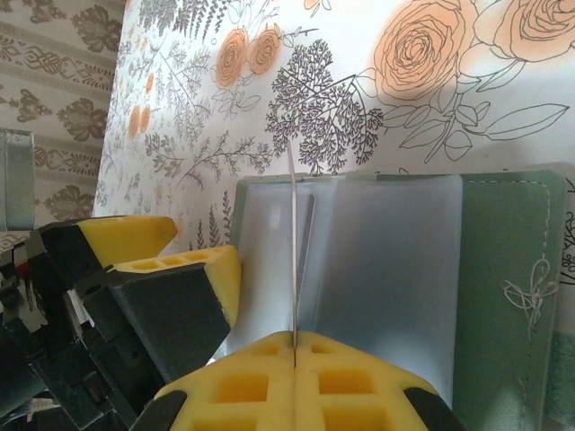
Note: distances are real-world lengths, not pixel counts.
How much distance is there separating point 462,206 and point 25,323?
0.167 m

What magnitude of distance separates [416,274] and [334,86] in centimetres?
9.2

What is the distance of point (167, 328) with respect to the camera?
14.2 centimetres

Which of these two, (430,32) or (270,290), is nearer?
(430,32)

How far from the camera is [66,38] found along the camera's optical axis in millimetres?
518

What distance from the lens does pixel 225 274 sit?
6.38 inches

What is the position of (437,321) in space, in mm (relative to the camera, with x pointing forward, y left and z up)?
(110, -47, -34)

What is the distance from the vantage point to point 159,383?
0.149 m

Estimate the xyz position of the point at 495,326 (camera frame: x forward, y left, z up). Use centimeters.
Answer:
(10.0, -5.9, -3.2)

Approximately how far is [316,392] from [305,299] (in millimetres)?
94

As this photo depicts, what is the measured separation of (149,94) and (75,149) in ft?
0.906

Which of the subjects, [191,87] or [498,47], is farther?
[191,87]

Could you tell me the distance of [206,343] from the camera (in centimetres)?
15.5

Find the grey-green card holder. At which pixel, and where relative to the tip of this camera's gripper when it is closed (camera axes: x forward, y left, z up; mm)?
(508, 269), offset (6, -61, 20)

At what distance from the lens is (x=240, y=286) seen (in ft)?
0.622

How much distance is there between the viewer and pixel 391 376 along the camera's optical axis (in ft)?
0.219

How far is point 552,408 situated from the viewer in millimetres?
89

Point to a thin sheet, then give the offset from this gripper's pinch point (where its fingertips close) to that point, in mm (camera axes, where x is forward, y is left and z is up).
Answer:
(294, 242), offset (71, -1, 23)

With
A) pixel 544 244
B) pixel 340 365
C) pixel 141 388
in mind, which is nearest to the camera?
pixel 340 365
